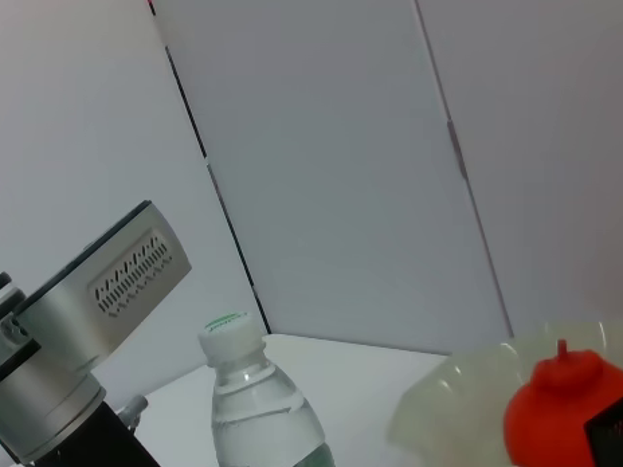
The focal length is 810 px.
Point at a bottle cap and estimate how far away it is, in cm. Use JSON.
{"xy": [231, 337], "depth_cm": 41.8}
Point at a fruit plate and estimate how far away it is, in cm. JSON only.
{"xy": [450, 418], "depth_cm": 55.7}
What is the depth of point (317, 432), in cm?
43.8
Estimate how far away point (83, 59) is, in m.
0.92
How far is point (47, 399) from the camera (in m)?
0.39
